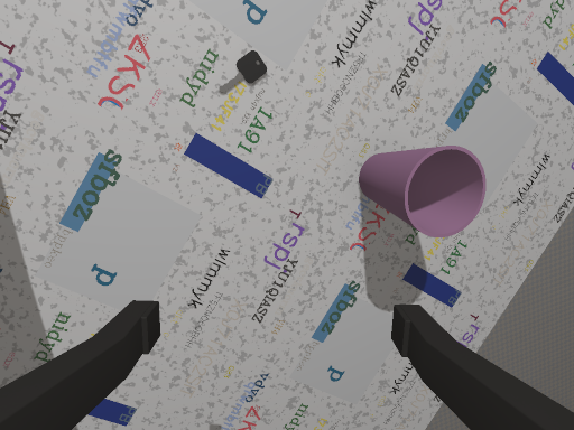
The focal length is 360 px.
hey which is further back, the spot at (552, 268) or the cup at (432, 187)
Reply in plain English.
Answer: The spot at (552, 268) is more distant.
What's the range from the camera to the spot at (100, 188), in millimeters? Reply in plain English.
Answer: Roughly 332 mm.
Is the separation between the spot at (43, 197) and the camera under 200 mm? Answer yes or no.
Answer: no
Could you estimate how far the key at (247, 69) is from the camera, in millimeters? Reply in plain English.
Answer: It's about 337 mm away.
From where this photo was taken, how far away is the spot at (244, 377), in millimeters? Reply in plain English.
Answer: Looks like 412 mm.
